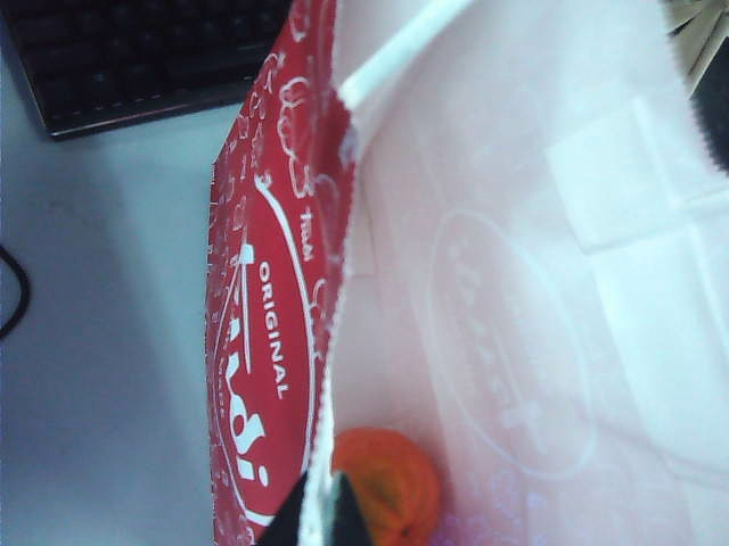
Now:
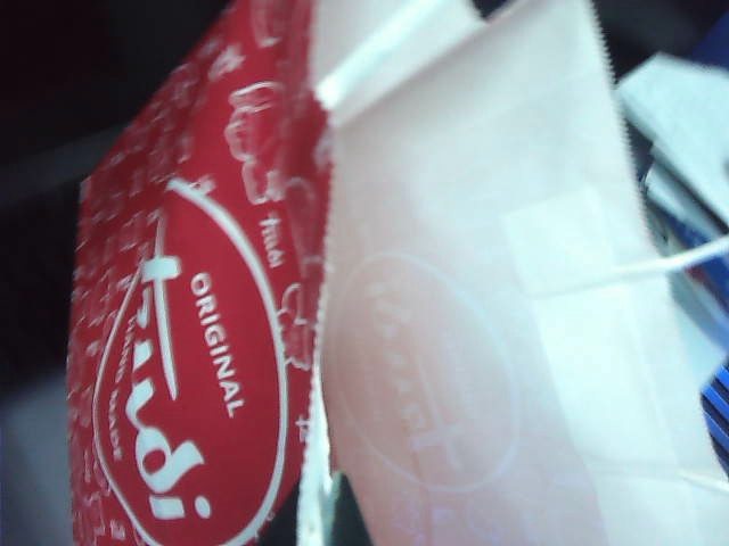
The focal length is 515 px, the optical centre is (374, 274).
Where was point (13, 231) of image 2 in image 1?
out of view
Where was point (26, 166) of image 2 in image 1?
out of view
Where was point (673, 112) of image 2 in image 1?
out of view
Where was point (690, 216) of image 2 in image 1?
out of view
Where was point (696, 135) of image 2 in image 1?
out of view
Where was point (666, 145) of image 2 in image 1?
out of view
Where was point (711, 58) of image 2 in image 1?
out of view
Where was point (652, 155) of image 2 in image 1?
out of view
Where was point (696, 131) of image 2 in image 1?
out of view
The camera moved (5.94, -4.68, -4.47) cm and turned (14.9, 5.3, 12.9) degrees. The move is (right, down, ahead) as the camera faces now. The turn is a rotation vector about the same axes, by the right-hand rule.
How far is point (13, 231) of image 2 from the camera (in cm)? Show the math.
Match in image 1: out of view, so can't triangulate
Depth by eye ≈ 39.7 cm
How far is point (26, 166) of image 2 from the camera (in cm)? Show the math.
Match in image 1: out of view, so can't triangulate
Depth by eye ≈ 33.7 cm
